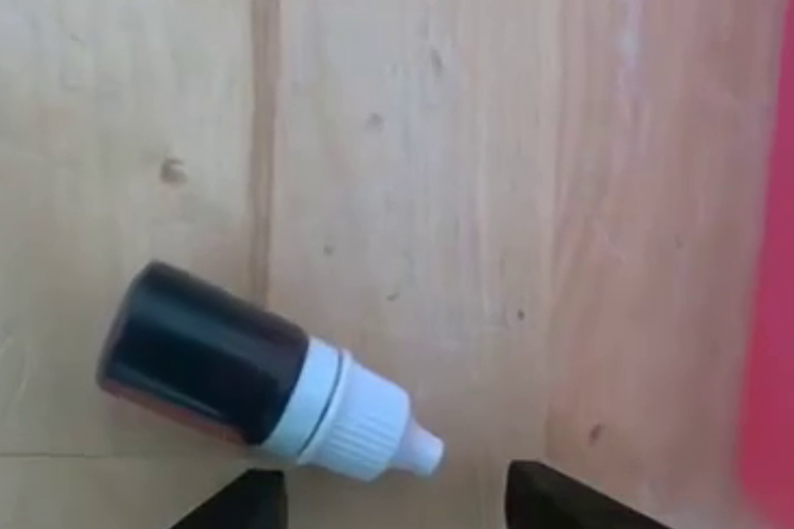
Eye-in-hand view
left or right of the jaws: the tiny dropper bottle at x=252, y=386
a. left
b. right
a.

